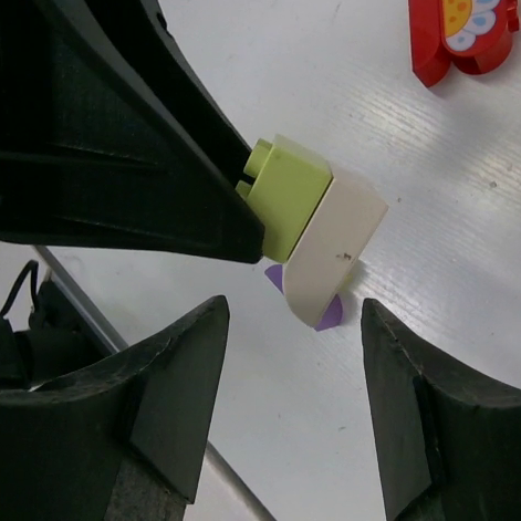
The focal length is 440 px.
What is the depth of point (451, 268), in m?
0.291
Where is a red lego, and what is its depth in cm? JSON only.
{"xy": [460, 28], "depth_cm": 26.0}
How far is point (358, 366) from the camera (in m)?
0.325
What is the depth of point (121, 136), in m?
0.112
